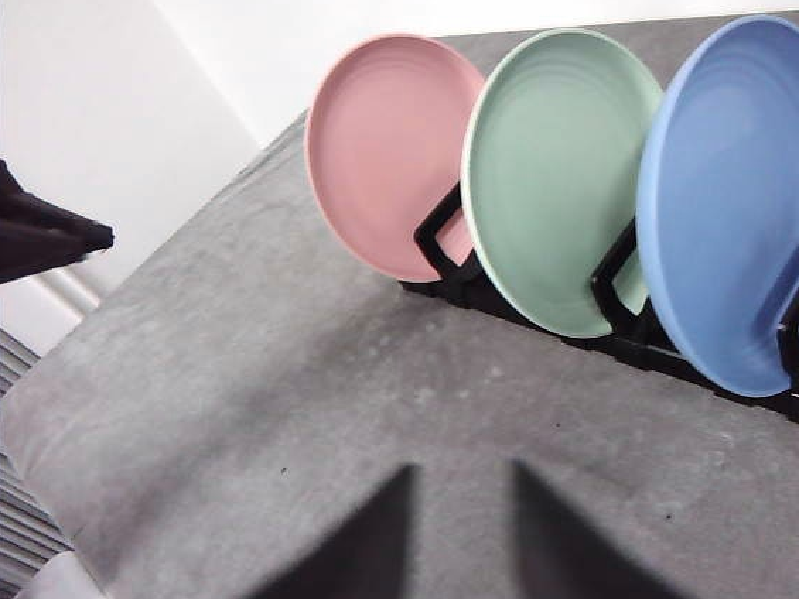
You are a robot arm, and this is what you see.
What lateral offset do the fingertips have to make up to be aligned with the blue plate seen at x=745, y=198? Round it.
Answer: Right by 6 in.
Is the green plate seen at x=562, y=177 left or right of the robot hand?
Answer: Right.
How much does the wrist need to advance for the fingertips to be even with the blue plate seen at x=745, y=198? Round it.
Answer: 10 in.
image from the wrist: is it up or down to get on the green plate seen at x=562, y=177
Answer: Up.
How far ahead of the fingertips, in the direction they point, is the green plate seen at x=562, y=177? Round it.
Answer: 13 in.
